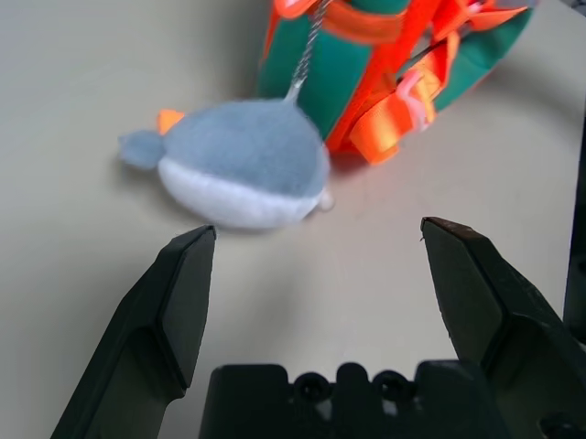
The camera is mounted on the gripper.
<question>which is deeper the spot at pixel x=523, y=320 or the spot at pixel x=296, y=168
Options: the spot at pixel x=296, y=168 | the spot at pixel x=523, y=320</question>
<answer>the spot at pixel x=296, y=168</answer>
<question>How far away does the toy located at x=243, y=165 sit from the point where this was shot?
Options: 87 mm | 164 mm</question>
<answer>164 mm</answer>
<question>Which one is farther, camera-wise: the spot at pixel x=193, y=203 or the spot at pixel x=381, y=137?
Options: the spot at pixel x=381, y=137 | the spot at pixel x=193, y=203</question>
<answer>the spot at pixel x=381, y=137</answer>
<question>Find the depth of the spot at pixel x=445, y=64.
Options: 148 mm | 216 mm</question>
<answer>216 mm</answer>
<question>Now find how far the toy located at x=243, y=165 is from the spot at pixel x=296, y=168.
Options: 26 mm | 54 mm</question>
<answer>26 mm</answer>
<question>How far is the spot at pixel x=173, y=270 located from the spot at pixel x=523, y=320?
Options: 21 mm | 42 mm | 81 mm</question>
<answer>81 mm</answer>
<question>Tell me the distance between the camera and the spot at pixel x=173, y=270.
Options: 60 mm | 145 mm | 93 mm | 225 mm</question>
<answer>93 mm</answer>
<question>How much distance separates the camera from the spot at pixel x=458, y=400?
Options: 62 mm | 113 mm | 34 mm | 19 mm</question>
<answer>62 mm</answer>
